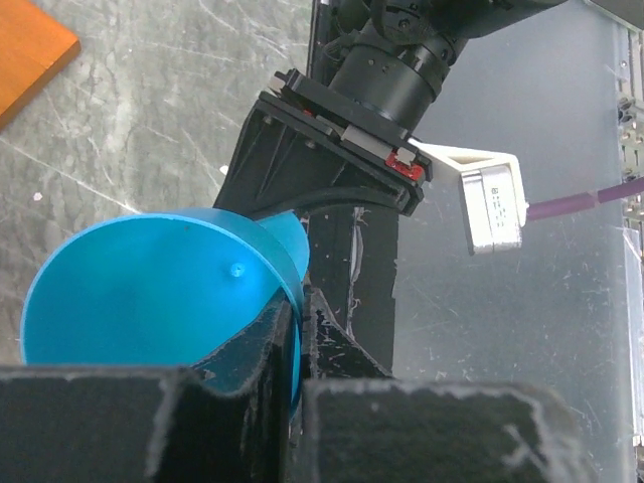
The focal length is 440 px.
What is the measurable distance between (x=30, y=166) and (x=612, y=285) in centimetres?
71.3

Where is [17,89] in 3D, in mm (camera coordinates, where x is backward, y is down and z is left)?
(-347, -123, 246)

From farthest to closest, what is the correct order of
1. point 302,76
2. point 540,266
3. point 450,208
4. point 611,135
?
point 611,135, point 540,266, point 450,208, point 302,76

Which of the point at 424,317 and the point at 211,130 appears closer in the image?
the point at 211,130

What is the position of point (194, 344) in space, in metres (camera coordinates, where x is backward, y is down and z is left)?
(-0.183, 0.044, 0.054)

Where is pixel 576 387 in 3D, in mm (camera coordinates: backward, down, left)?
(-554, 188, -326)

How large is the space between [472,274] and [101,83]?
17.29 inches

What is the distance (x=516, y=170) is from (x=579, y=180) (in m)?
0.497

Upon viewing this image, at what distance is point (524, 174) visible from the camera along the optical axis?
0.578m

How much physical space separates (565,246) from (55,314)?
61.1cm

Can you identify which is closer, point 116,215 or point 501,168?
point 501,168

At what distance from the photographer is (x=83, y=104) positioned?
383 millimetres

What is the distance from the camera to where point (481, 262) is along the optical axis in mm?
524

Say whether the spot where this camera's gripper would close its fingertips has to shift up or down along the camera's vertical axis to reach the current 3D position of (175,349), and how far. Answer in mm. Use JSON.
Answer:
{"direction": "down", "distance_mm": 26}

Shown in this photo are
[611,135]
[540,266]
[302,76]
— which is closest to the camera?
[302,76]

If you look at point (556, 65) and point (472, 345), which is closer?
point (472, 345)

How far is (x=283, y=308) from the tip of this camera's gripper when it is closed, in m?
0.030

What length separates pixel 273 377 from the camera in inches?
3.18

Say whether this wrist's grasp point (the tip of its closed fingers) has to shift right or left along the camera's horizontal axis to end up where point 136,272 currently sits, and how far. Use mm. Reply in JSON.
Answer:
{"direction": "left", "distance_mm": 65}

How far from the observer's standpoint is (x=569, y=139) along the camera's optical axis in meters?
0.625

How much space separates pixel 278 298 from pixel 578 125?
2.186 feet

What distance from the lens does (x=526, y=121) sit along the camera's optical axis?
0.596m

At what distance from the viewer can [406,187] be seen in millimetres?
228

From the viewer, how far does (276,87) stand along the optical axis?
0.778 ft

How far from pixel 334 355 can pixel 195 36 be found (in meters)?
0.434

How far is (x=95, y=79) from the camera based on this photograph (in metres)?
0.390

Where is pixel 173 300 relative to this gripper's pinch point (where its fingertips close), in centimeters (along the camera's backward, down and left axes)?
(-3.2, 0.6, 5.5)
